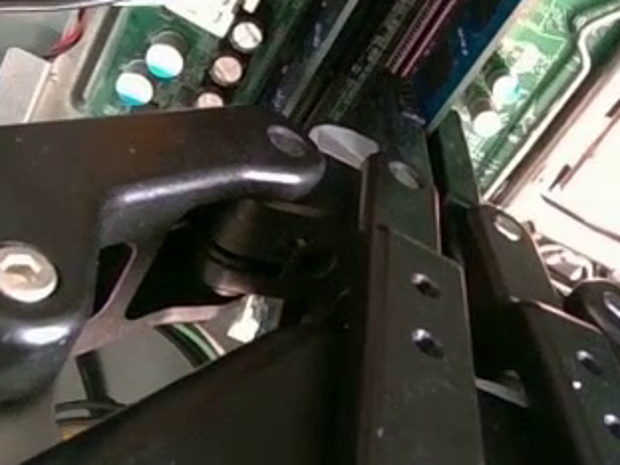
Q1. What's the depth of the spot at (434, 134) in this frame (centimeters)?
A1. 15.4 cm.

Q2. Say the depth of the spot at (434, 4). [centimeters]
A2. 15.6 cm.

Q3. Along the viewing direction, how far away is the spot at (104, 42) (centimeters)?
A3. 17.7 cm.

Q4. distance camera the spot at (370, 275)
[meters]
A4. 0.094 m.

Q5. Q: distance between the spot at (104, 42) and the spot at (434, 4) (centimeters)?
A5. 7.5 cm.

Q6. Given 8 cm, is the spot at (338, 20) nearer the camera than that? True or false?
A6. False.

